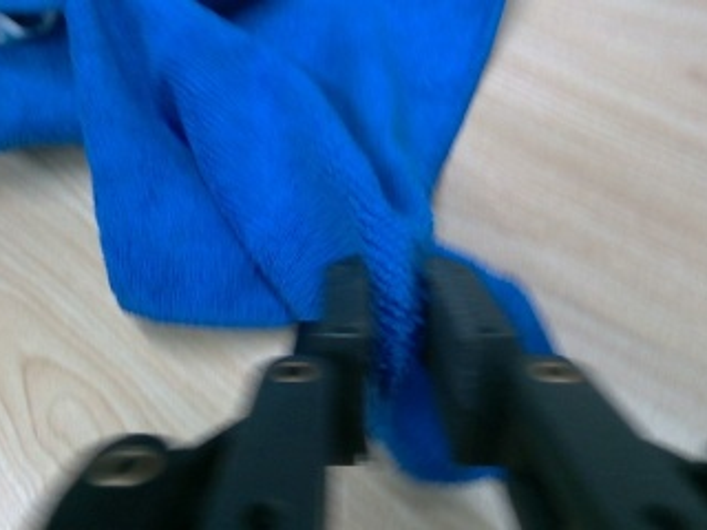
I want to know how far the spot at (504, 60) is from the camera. Roughly 191 millimetres.
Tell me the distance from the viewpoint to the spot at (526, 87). Roughly 183 millimetres.
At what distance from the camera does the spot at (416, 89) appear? Roughly 184 millimetres.
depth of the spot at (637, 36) Roughly 186 millimetres.
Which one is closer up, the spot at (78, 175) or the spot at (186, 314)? The spot at (186, 314).
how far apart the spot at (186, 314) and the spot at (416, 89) Roughly 118 millimetres.
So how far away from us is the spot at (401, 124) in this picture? Roughly 172 millimetres.
